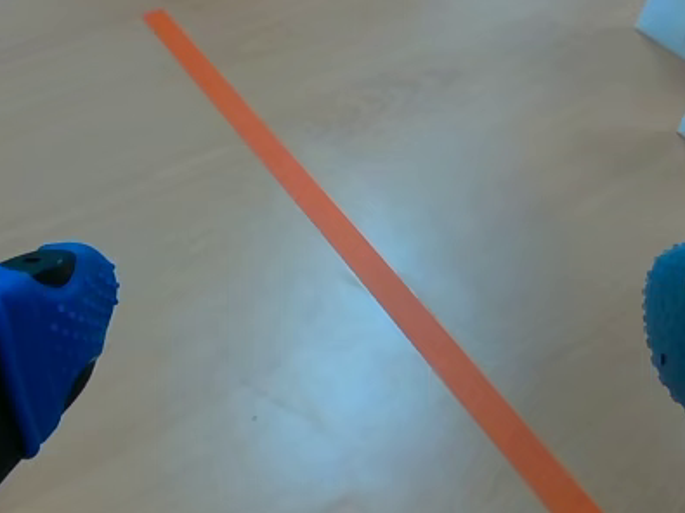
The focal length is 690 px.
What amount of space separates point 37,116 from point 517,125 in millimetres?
324

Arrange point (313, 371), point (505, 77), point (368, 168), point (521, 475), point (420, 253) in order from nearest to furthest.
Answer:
point (521, 475)
point (313, 371)
point (420, 253)
point (368, 168)
point (505, 77)

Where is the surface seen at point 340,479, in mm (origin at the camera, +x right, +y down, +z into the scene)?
(-1, 103, 317)

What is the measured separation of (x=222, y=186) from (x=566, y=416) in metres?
0.235

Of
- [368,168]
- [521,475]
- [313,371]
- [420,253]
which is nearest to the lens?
[521,475]

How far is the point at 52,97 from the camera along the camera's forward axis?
0.465 m

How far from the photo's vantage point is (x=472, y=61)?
492 millimetres

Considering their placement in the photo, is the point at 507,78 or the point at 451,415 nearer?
the point at 451,415

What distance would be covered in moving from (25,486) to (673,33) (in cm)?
52.7

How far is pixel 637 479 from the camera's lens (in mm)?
319

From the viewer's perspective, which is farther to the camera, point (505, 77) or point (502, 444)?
point (505, 77)

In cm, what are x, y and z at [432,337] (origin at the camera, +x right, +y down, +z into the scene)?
(4.7, 4.2, 36.2)

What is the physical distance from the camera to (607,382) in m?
0.348

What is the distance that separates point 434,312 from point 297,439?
10.1cm

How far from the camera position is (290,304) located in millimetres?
372

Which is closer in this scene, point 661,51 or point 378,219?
point 378,219

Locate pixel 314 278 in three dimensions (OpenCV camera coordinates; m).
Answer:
(-0.016, 0.012, 0.382)

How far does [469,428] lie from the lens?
0.332 meters

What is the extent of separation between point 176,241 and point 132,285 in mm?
36

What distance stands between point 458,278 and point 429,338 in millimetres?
43

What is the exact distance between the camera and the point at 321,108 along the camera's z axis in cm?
46.2

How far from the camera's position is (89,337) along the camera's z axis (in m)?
0.100

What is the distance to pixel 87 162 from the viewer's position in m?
0.430
